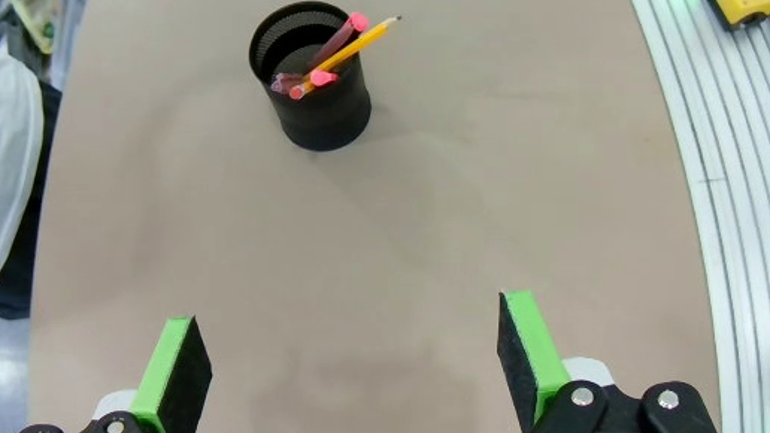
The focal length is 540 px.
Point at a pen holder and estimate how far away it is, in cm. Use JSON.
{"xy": [321, 121], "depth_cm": 41.7}
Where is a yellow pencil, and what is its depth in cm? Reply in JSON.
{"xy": [364, 39], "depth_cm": 35.4}
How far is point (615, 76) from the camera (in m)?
0.452
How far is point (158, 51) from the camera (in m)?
0.531
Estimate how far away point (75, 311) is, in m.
0.439
